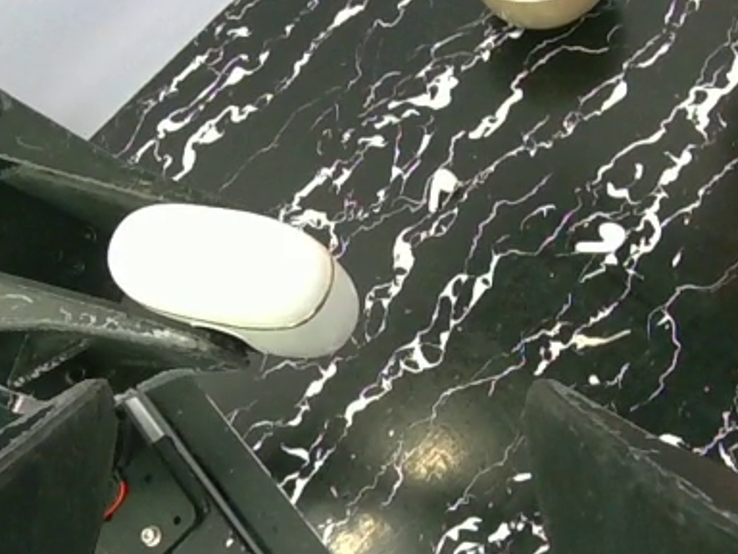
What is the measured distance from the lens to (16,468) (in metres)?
0.099

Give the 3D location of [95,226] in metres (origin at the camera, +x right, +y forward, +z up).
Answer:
(-0.077, 0.207, 0.014)

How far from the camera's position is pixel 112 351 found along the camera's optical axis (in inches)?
7.52

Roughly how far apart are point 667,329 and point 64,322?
1.316 ft

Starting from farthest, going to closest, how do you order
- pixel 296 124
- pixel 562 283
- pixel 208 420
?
pixel 296 124, pixel 208 420, pixel 562 283

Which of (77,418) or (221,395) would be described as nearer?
(77,418)

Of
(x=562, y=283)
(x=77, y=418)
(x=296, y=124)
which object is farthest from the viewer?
(x=296, y=124)

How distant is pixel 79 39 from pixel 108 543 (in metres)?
0.440

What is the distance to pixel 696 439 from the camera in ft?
1.468

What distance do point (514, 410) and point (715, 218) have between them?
179 millimetres

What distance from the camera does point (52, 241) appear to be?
0.700 ft

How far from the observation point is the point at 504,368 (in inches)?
19.53

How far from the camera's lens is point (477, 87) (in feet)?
1.929

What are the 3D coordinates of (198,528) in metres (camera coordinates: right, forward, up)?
(-0.118, 0.509, -0.173)

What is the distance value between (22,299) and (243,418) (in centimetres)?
38.0

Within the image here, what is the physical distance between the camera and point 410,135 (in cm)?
58.8

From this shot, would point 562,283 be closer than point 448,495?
No

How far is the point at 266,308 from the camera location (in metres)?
0.152

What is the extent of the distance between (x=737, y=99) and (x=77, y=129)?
1.844 feet

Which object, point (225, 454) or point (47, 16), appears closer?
point (225, 454)

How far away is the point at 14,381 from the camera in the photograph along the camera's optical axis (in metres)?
0.200

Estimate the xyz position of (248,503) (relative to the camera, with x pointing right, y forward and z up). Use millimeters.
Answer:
(-83, 509, -155)

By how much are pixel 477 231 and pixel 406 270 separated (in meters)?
0.057
